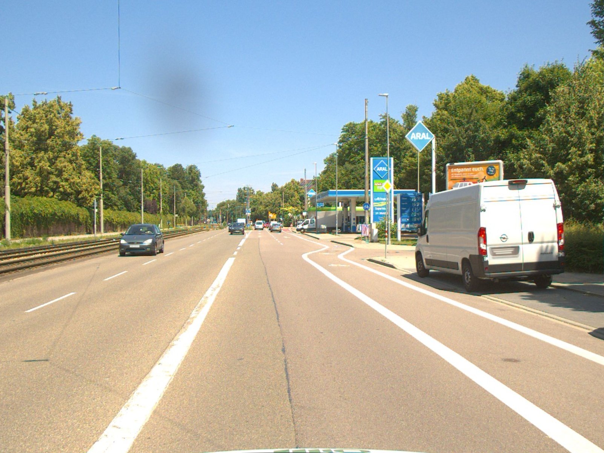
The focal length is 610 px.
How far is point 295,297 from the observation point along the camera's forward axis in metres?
12.4

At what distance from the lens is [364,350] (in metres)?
7.35

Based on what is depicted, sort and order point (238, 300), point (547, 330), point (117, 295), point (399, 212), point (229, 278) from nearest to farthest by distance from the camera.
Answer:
1. point (547, 330)
2. point (238, 300)
3. point (117, 295)
4. point (229, 278)
5. point (399, 212)

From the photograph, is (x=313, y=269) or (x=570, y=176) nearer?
(x=313, y=269)

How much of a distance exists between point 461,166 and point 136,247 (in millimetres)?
23251

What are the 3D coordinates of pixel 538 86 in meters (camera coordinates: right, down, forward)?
(15.87, -8.95, 41.13)

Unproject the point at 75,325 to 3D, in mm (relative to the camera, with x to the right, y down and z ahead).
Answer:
(-3457, 1442, 9244)

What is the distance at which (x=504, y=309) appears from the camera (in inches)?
440

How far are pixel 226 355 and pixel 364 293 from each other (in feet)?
22.3

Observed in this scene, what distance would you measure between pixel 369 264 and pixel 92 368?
55.9 ft

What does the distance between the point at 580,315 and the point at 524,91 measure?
34.6m

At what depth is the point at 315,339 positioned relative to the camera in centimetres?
797

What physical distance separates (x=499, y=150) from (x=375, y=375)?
39.0 meters

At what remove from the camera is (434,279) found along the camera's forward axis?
56.0 ft

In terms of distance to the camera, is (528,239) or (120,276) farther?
(120,276)

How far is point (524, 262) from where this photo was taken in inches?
552

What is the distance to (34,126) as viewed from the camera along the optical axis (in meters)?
69.4

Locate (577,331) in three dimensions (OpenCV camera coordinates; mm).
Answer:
(3992, 1450, 8915)

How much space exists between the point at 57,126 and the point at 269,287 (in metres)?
63.4

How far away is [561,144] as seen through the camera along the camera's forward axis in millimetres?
28272

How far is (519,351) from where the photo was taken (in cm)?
755

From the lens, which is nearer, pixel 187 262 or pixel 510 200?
pixel 510 200

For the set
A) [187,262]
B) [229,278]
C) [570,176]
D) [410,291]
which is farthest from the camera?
[570,176]
